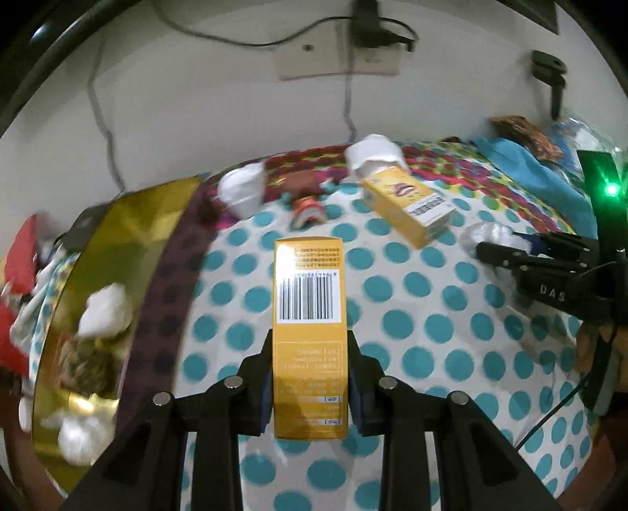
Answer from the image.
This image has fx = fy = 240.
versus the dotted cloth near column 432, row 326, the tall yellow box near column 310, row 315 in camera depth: closer
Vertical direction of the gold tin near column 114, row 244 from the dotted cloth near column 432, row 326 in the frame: up
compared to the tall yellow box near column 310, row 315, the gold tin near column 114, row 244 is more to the left in this shot.
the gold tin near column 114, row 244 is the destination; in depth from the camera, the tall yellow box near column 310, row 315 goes farther
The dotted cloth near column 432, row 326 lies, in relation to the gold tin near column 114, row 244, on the right side of it in the image.
